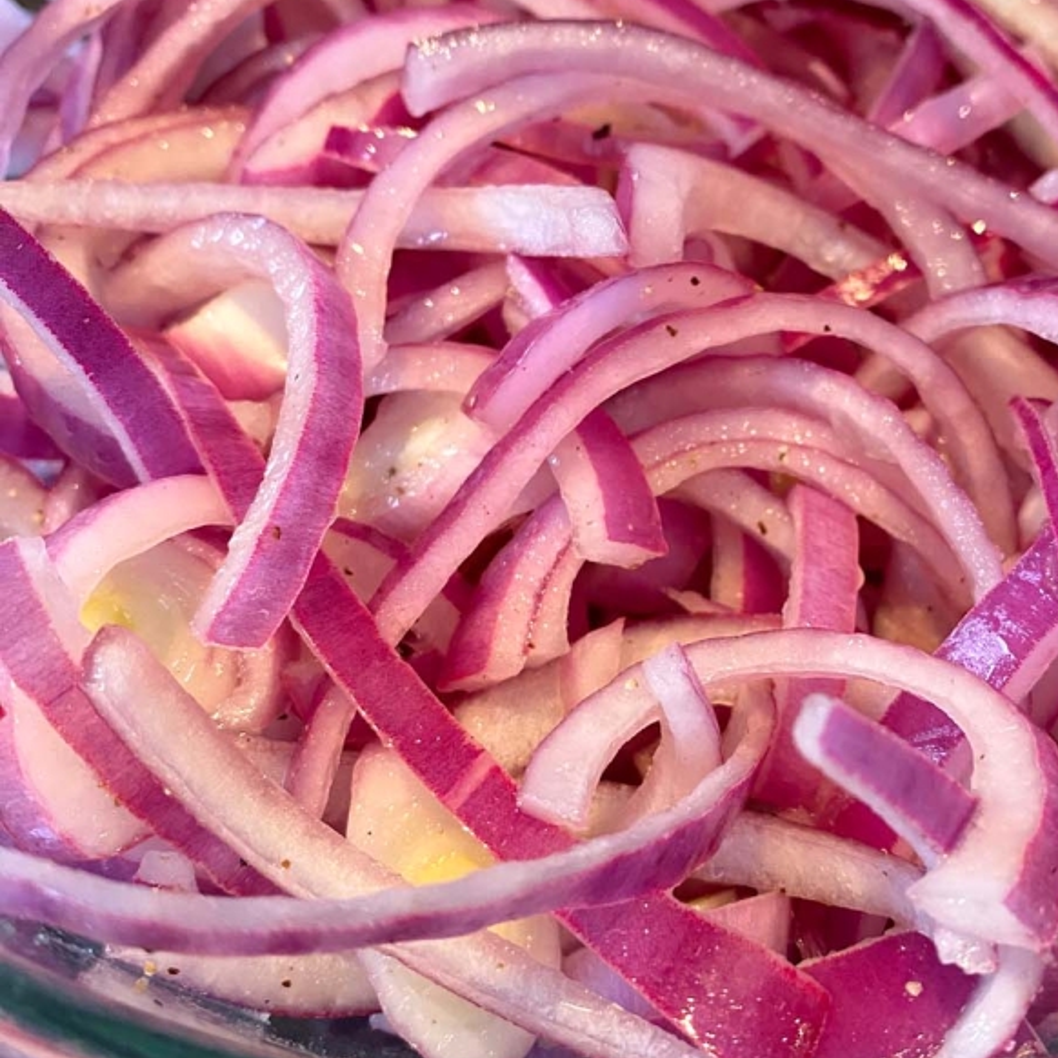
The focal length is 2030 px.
- nearer of the sliced red onion at (331, 855) and pixel (440, 182): The sliced red onion at (331, 855).
- viewer distance to pixel (755, 1008): 17 cm.
- pixel (220, 86) depth estimate: 24 cm.
